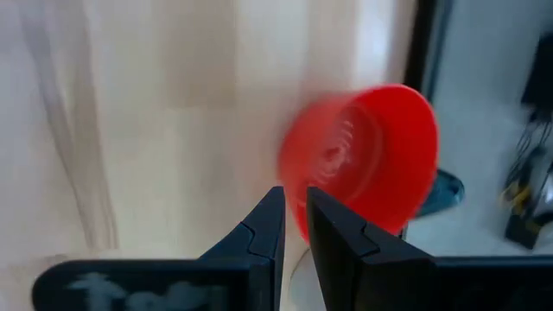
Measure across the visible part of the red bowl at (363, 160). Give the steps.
Physical size ≈ 11.4 cm
Edges: (278, 172), (438, 153)
Size in pixels = sqrt((438 - 278)^2 + (172 - 153)^2) = 161 px
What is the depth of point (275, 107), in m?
0.187
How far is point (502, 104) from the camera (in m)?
0.297
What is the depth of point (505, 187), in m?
0.358
